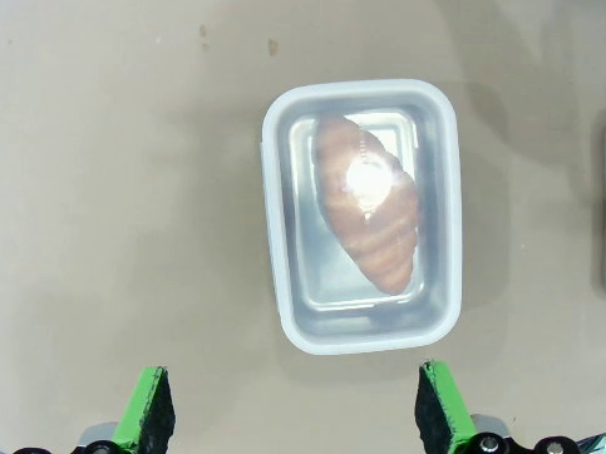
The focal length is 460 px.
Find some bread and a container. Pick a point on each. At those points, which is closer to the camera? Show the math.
Bread: at (370, 201), depth ≈ 31.6 cm
Container: at (334, 312), depth ≈ 38.7 cm
Depths: 31.6 < 38.7
Closer: bread
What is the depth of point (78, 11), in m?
0.336
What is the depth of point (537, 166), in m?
0.347
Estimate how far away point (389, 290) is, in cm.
35.2
